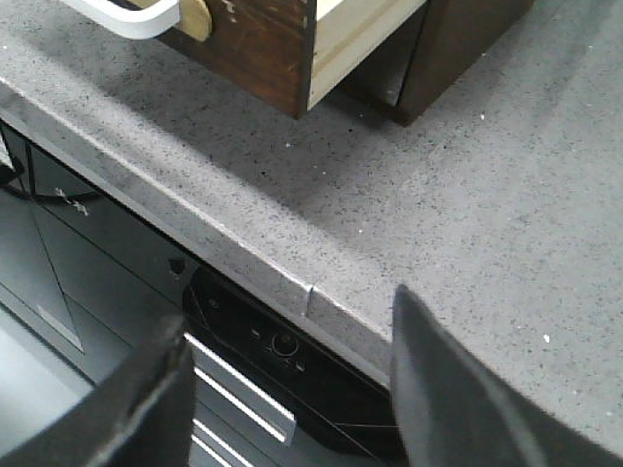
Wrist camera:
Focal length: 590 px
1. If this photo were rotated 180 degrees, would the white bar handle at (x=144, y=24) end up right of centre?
yes
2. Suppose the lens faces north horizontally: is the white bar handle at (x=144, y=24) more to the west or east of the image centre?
west
